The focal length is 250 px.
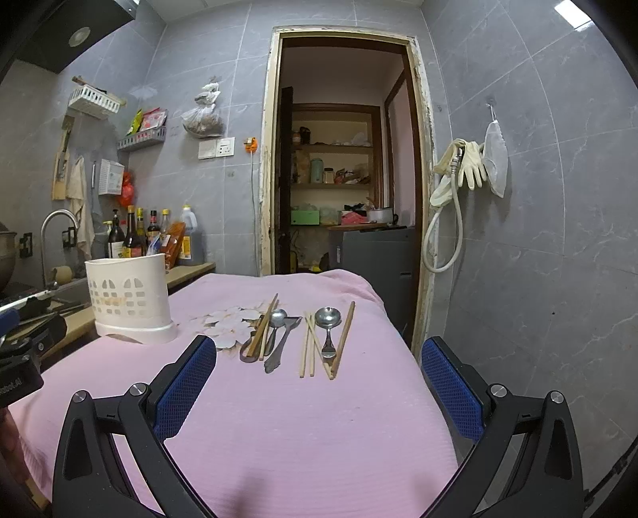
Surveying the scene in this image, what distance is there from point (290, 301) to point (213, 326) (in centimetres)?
18.5

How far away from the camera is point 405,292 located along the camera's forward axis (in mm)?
1432

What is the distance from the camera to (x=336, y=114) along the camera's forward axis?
6.802 ft

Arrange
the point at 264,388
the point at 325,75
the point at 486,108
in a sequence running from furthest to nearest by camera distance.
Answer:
the point at 325,75 > the point at 486,108 > the point at 264,388

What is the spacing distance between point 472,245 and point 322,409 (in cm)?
90.9

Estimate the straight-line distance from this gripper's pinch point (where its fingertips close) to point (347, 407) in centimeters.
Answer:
12.5

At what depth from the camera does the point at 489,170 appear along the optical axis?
24.00 inches

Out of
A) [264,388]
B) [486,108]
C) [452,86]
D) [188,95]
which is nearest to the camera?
[264,388]

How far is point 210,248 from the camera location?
100.2cm

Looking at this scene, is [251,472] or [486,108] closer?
[251,472]

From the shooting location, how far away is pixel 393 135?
1.83m

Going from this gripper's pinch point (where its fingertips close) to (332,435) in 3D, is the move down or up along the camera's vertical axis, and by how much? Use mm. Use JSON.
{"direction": "down", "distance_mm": 104}

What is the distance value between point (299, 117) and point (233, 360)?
244.3cm

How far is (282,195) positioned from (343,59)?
132.4cm

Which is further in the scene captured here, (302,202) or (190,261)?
(302,202)

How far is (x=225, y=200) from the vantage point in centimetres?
96.9

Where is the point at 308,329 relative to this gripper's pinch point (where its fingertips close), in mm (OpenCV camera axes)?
(-13, 64, 252)

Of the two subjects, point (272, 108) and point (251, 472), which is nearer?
point (251, 472)

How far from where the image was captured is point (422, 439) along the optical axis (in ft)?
0.50

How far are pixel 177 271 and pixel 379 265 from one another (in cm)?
105.4

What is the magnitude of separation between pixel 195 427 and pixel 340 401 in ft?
0.46

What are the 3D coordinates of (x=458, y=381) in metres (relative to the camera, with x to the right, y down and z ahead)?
(0.052, 0.042, 0.071)

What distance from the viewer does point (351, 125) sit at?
85.13 inches

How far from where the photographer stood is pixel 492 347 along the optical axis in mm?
666

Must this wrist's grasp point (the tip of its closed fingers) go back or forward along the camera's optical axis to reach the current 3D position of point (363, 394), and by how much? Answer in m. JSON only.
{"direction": "forward", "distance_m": 0.092}

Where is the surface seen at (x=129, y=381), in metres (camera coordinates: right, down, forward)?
(-0.217, 0.134, 0.198)

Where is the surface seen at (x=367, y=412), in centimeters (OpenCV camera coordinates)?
(4.7, 13.6, 19.6)
